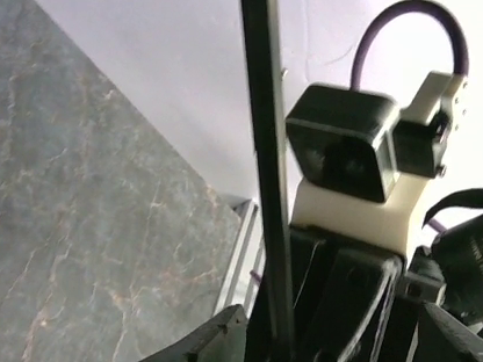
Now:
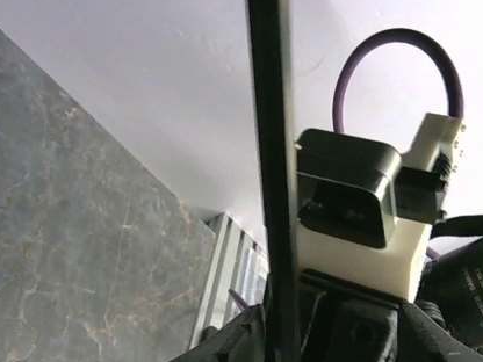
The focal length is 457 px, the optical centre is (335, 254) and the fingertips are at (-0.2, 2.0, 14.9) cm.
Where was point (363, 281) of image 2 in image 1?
[363, 236]
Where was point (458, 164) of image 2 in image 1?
[460, 123]
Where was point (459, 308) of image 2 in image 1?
[464, 276]
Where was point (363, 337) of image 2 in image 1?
[358, 282]
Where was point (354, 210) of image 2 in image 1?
[354, 161]
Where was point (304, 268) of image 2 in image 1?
[306, 224]
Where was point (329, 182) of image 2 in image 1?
[325, 133]
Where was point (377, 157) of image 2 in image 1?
[375, 107]
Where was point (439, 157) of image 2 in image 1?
[439, 112]
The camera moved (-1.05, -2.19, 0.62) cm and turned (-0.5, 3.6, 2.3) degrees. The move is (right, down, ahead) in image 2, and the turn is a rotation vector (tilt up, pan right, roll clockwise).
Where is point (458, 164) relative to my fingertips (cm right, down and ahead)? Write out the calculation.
Match in image 1: (460, 123)
Lens distortion: small
Corrected for the turn = (460, 123) rotated by (0.5, -3.6, -2.3) degrees = (425, 116)
Shift in y = 116 - 164 = -48 px
Pixels from centre = 116 - 254 = -138 px
Depth = (focal length * move down - pixels from centre * move ahead) / shift = (457 * (-2.19) - (-138) * 0.62) / (-48) = (-1000.83 - (-85.56)) / (-48) = -915.27 / (-48) = 19.1 cm
Right of the camera = (x - centre x) * depth / focal length = (458 - 335) * 19.1 / 457 = 5.1 cm
Down from the camera = (y - centre y) * depth / focal length = (164 - 254) * 19.1 / 457 = -3.8 cm
From the fingertips = (right, down, depth) - fingertips = (5.1, -3.8, 19.1) - (-0.2, 2.0, 14.9) = (5.3, -5.8, 4.2) cm
Between the fingers? no
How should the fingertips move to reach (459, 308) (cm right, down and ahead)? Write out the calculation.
Match in image 1: (464, 276)
Lens distortion: small
Corrected for the turn = (464, 276) rotated by (0.5, -3.6, -2.3) degrees = (434, 267)
Shift in y = 267 - 308 = -41 px
Pixels from centre = 267 - 254 = 13 px
Depth = (focal length * move down - pixels from centre * move ahead) / shift = (457 * (-2.19) - 13 * 0.62) / (-41) = (-1000.83 - 8.06) / (-41) = -1008.89 / (-41) = 24.6 cm
Right of the camera = (x - centre x) * depth / focal length = (459 - 335) * 24.6 / 457 = 6.7 cm
Down from the camera = (y - centre y) * depth / focal length = (308 - 254) * 24.6 / 457 = 2.9 cm
From the fingertips = (right, down, depth) - fingertips = (6.7, 2.9, 24.6) - (-0.2, 2.0, 14.9) = (6.9, 0.9, 9.7) cm
Between the fingers? no
